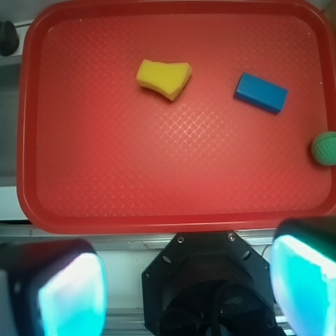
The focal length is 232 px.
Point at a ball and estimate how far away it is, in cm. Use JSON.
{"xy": [329, 148], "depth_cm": 26.1}
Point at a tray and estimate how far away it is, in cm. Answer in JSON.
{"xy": [188, 218], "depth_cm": 28.1}
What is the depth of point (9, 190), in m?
0.285
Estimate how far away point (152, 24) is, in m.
0.298
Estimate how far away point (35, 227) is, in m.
0.284
